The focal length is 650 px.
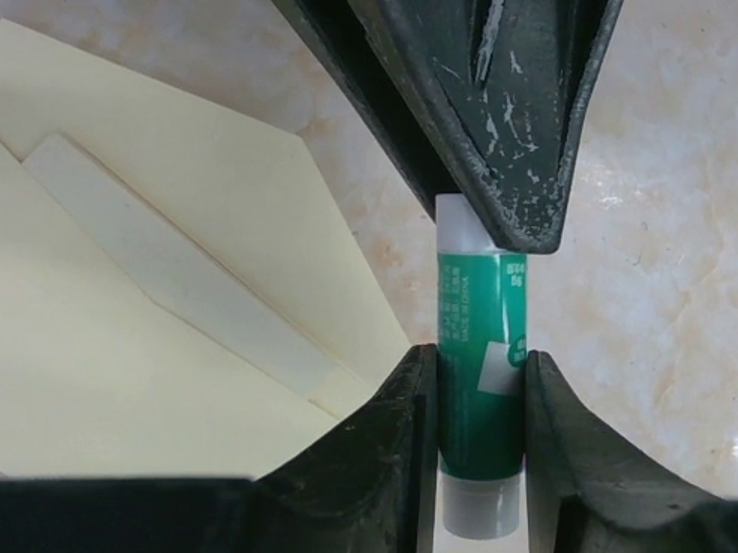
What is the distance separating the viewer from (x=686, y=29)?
0.296 m

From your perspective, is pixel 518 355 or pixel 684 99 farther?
pixel 684 99

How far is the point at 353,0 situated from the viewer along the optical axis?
0.355 feet

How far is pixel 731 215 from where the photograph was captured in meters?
0.294

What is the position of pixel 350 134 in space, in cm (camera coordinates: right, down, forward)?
(-0.7, -6.0, 28.2)

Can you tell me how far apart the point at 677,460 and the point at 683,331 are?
62 mm

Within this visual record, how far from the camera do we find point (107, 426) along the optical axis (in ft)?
0.885

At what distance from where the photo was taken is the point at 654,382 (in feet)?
0.944

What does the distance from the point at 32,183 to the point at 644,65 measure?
267 mm

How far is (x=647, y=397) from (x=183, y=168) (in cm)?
22.6

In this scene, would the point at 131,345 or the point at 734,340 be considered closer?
the point at 131,345

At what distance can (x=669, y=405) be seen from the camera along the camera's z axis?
288 mm

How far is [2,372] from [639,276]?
26.6cm

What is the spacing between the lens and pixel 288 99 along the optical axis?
0.280m

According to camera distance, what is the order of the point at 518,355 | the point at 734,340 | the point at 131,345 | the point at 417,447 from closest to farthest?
the point at 417,447
the point at 518,355
the point at 131,345
the point at 734,340

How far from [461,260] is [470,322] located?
0.51 inches

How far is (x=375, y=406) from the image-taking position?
0.106 metres

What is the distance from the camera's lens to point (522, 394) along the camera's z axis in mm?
133

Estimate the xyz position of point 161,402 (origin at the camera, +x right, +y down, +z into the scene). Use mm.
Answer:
(-80, 50, 271)

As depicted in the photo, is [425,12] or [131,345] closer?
[425,12]

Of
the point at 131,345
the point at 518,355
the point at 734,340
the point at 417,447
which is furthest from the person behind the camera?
the point at 734,340

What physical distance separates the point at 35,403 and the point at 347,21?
0.209 metres

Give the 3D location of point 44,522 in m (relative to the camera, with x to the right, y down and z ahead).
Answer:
(-0.016, 0.012, 0.035)
